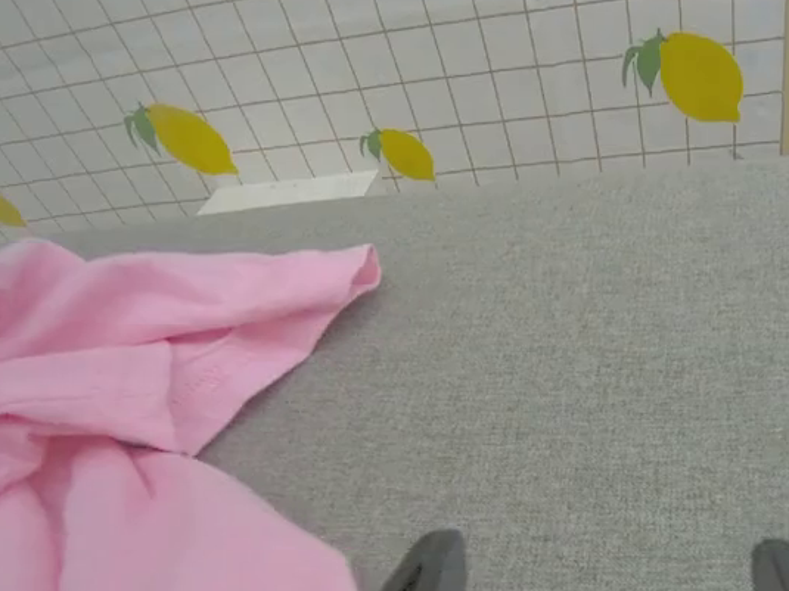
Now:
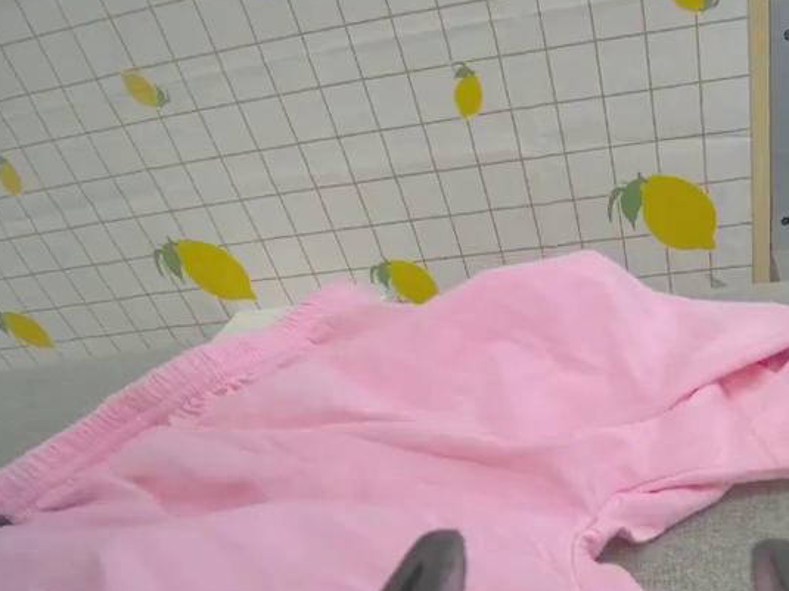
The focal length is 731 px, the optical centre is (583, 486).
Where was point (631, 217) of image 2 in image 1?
[648, 82]
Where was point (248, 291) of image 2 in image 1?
[229, 164]
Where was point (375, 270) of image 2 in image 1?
[365, 140]
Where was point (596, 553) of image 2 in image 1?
moved
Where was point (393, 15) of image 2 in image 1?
out of view
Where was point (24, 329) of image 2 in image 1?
out of view
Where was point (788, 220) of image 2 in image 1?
out of view
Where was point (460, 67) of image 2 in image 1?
out of view
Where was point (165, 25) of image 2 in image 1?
out of view
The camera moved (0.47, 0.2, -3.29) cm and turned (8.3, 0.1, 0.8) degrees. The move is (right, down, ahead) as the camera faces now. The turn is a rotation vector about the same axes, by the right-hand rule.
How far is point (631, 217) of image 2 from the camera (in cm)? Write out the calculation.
Match in image 1: (648, 82)
Lens distortion: small
Without the rotation = (648, 82) rotated by (-8.3, -0.1, -0.8) degrees = (638, 210)
Disparity in x = 638 - 631 = 7 px, too small to triangulate
Depth by eye ≈ 83.6 cm
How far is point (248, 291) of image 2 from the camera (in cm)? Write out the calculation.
Match in image 1: (229, 164)
Lens distortion: small
Without the rotation = (229, 164) rotated by (-8.3, -0.1, -0.8) degrees = (242, 288)
Disparity in x = 242 - 248 = -6 px, too small to triangulate
Depth by eye ≈ 95.3 cm
